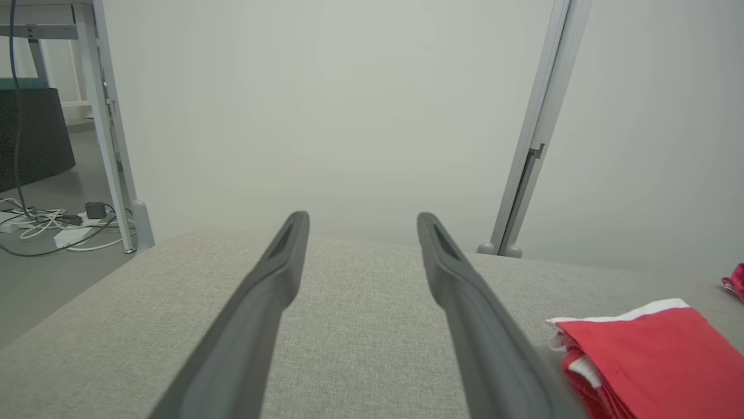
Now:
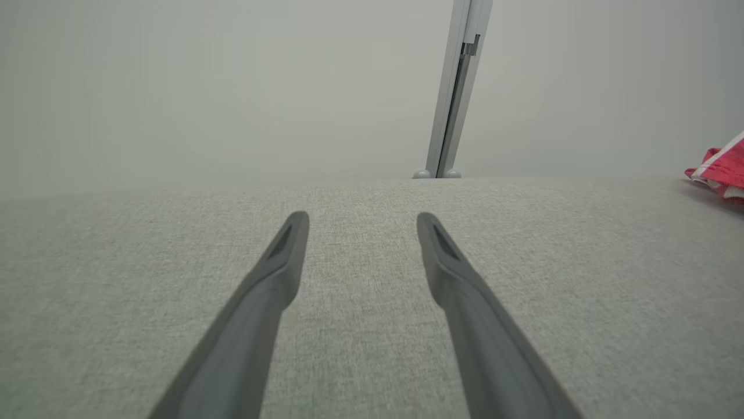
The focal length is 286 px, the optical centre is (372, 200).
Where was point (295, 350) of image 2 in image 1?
[416, 336]
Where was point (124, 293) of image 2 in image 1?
[329, 296]
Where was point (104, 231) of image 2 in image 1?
[303, 261]
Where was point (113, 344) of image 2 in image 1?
[333, 317]
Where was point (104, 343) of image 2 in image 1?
[329, 316]
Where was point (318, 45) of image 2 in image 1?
[417, 145]
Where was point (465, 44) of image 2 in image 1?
[531, 149]
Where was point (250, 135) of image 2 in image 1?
[357, 200]
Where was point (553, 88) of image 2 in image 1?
[611, 189]
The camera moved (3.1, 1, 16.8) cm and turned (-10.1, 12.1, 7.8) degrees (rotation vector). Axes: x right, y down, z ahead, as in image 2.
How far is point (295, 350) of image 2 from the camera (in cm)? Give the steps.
Same point in image 1: (416, 336)
Lens distortion: small
Without the rotation = (416, 336) rotated by (10.1, -12.1, -7.8) degrees = (368, 274)
Shift in y = 274 − 350 = -76 px
Pixels from centre = 274 − 200 = 74 px
Depth = (focal length × move down − pixels from centre × move ahead) ÷ shift = (286 × 1 − 74 × 16.8) ÷ (-76) = (286 − 1243.2) ÷ (-76) = -957.2 ÷ (-76) = 12.6 cm
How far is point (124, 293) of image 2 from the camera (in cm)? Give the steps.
Same point in image 1: (329, 296)
Lens distortion: too large to triangulate
Depth by eye ≈ 15.0 cm
